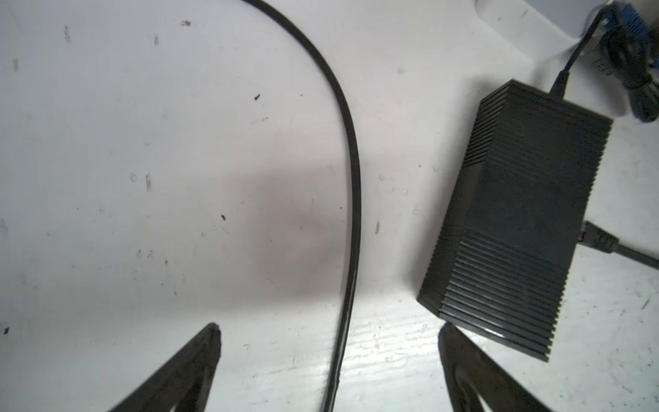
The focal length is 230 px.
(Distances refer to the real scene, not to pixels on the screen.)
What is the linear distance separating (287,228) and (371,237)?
0.189 ft

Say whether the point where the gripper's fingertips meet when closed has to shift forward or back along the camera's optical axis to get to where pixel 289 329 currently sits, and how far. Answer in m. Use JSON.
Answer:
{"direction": "forward", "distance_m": 0.058}

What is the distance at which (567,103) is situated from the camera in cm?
13.7

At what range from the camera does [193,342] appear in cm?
8.0

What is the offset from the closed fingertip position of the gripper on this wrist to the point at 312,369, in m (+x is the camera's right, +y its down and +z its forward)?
(-0.009, 0.051, 0.056)

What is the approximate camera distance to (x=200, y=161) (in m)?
0.16

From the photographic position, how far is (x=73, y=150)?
159mm

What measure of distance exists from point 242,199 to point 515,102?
179mm

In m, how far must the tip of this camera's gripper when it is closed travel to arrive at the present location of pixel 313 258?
0.06

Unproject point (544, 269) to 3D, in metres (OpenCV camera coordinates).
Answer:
(0.123, 0.037, 0.132)

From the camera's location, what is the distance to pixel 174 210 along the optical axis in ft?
0.51

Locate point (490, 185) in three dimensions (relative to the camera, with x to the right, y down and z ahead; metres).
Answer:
(0.094, -0.008, 0.134)

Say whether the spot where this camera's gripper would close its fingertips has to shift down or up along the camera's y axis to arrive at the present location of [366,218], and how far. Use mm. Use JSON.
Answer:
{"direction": "up", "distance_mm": 40}

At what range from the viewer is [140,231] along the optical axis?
0.509ft

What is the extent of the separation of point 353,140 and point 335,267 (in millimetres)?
81

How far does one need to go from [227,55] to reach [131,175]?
10.3 centimetres

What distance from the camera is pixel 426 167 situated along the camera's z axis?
16.0 cm

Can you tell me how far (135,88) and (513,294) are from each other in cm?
27.1

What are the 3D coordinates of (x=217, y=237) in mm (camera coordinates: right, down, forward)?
(-74, 23, 156)

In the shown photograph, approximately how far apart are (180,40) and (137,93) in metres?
0.05

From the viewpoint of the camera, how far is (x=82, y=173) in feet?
0.52

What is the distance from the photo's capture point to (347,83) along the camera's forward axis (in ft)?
0.54
